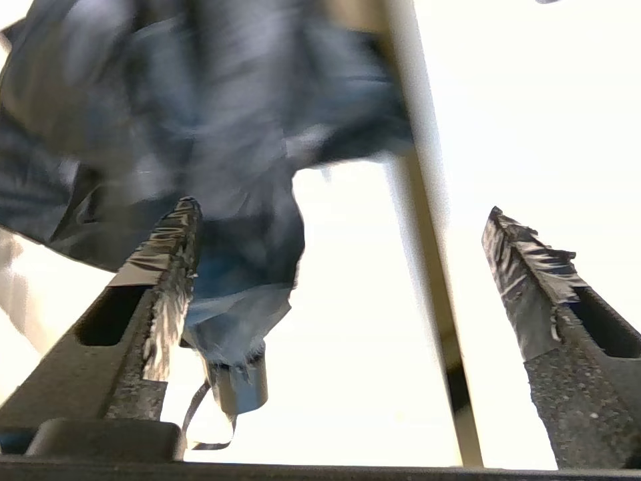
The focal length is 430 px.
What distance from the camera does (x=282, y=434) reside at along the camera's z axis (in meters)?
0.334

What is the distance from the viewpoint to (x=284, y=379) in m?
0.319

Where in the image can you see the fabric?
[175, 119]

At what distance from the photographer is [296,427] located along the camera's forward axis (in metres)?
0.336

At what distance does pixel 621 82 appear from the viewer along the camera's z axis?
0.636 ft

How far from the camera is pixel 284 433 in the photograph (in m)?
0.334
